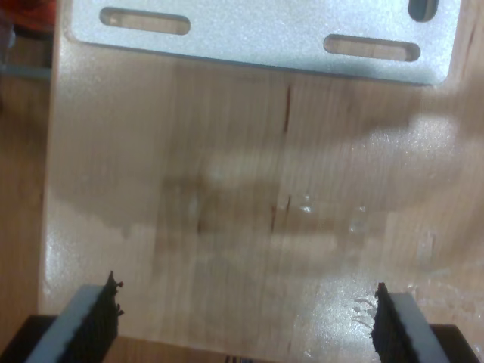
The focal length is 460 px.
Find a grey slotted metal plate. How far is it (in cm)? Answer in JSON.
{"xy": [265, 34], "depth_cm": 16.1}
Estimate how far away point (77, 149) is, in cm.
17.5
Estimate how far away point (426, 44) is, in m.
0.156
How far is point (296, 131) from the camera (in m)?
0.167
